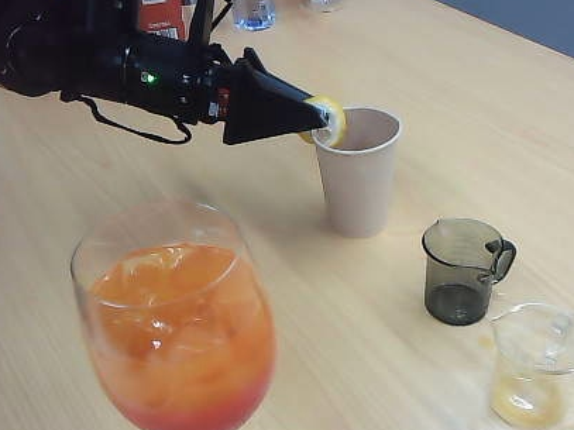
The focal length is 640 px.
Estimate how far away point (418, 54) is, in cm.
85.0
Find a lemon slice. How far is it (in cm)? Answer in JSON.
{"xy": [332, 134], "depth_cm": 54.3}
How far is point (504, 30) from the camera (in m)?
0.897
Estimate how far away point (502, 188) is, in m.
0.618
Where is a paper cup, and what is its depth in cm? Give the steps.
Position in the image: (357, 167)
Endpoints: (344, 234), (362, 107)
Apparent size = √((362 − 344)² + (234 − 107)²) = 128 px
True size ≈ 10.9 cm
Depth = focal length × true size / apparent size = 640 × 10.9 / 128 = 54.5 cm
